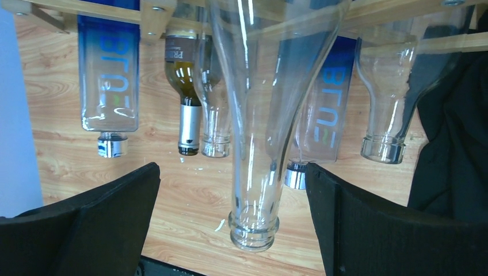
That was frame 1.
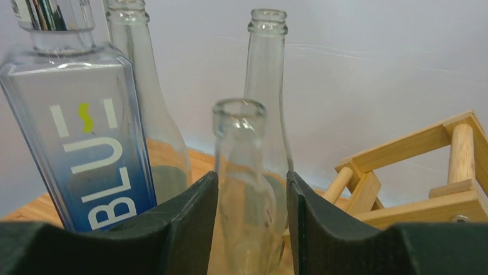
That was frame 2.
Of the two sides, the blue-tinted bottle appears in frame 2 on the left.
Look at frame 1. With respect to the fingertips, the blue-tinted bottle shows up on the left side of the frame.
